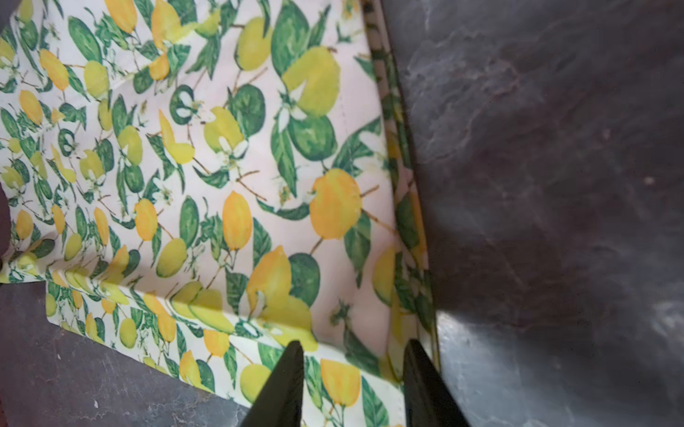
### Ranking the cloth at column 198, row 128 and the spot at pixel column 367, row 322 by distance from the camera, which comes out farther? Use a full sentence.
Depth comparison of the cloth at column 198, row 128 and the spot at pixel column 367, row 322: the farther is the cloth at column 198, row 128.

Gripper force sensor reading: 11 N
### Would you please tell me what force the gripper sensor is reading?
The gripper force sensor is reading 11 N.

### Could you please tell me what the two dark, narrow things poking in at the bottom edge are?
The gripper's fingers

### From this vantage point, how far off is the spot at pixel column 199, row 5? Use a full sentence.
Looking through the camera, the spot at pixel column 199, row 5 is about 4.9 inches away.

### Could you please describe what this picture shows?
A folded white cloth printed with yellow and orange lemons and green leaves lies on a dark grey surface, with the two black tips of a gripper at the bottom edge.

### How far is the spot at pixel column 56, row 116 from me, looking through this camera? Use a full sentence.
Seen from the camera, the spot at pixel column 56, row 116 lies at a depth of 8.5 inches.

